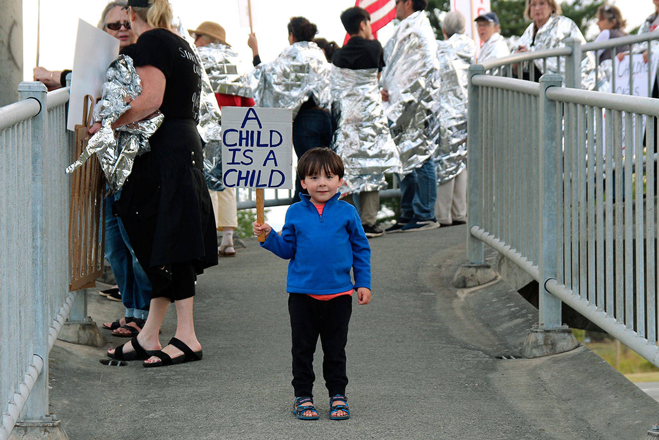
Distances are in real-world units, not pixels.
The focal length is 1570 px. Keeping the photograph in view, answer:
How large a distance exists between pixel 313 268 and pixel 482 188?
387 cm

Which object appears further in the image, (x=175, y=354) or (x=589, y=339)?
(x=589, y=339)

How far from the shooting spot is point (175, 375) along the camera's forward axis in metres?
7.42

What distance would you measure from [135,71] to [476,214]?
3.52m

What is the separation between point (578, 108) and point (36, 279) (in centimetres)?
261

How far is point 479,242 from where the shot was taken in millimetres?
10270

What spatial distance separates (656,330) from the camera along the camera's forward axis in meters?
5.52

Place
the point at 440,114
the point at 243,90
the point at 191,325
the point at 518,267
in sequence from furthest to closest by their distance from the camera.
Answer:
the point at 440,114
the point at 243,90
the point at 518,267
the point at 191,325

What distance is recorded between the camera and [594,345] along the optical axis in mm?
49747

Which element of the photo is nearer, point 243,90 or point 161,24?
point 161,24

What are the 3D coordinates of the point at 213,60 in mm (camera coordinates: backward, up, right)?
(-12263, 1240, -905)

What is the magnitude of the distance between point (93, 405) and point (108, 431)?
1.75 feet

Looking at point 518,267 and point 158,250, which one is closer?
point 158,250

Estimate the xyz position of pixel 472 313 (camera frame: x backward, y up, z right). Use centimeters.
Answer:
(-943, -56, 86)

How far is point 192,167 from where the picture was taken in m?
7.62

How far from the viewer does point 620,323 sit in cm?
608

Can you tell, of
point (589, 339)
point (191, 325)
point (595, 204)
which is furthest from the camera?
point (589, 339)

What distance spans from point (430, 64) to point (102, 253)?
6615 mm

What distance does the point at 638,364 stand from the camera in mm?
46497

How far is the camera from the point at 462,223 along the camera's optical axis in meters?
15.3

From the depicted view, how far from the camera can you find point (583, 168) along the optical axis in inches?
268

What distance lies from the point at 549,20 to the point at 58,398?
7987 millimetres

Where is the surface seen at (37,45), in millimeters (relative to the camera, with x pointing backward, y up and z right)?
(-8923, 989, -1657)
